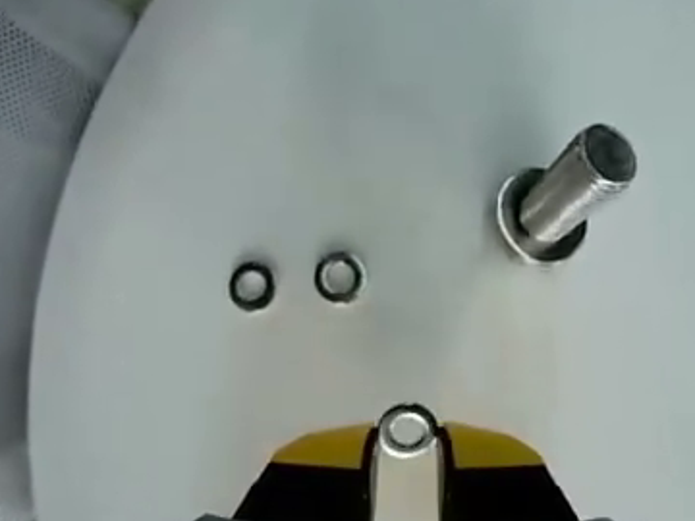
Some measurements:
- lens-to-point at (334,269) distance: 15.3 cm
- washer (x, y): (408,431)
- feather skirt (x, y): not in the image
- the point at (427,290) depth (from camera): 14.8 cm
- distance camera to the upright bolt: 9.8 cm
